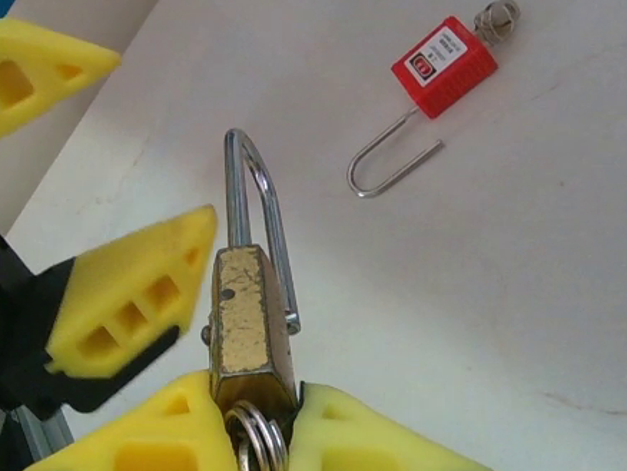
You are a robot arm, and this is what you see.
> From the camera, how far is the brass padlock @ (252, 315)?
a. 0.184 m
b. 0.084 m
b. 0.084 m
> For this image, determine the depth of point (606, 110).
a. 0.266 m
b. 1.365 m
c. 0.791 m
d. 0.458 m
a. 0.266 m
> From the camera, how far is point (173, 86)?
a. 0.343 m
b. 0.887 m
c. 0.214 m
d. 0.552 m
d. 0.552 m
